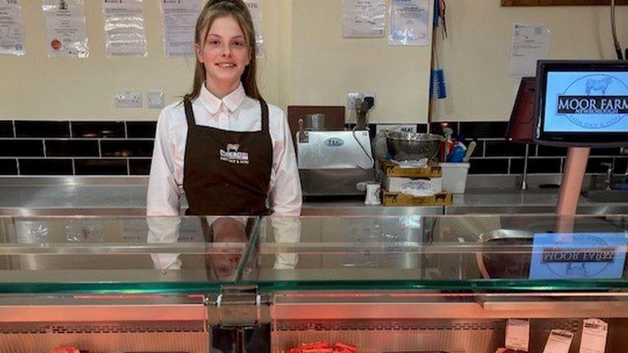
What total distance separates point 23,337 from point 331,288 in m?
1.05

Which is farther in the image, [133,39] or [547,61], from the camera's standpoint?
[133,39]

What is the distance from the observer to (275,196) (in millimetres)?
2254

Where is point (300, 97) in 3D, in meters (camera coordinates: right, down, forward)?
(-0.08, -0.49, 3.49)

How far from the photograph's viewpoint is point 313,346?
161 cm

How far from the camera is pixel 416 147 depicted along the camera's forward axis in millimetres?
3131

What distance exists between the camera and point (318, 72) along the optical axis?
346 centimetres

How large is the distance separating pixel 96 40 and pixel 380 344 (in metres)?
2.88

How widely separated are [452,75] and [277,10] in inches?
48.6

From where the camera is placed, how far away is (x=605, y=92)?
1.69m

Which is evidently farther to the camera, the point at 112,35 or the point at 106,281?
the point at 112,35

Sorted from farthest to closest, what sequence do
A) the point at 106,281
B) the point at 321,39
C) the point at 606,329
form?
the point at 321,39, the point at 606,329, the point at 106,281

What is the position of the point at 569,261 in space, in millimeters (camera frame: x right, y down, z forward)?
(569, 188, 1241)

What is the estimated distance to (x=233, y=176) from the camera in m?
2.16

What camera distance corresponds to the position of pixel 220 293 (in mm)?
1100

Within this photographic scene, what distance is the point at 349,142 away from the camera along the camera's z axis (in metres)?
3.25

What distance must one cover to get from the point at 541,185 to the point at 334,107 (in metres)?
1.56

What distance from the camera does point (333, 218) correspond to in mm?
1562

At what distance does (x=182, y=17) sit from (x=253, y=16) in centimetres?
46

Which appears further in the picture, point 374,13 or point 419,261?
point 374,13

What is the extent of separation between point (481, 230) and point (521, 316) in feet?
1.00

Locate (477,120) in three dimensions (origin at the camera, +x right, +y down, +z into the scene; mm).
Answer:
(1106, -381, 3782)

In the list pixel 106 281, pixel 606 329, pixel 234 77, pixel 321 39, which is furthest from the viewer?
pixel 321 39
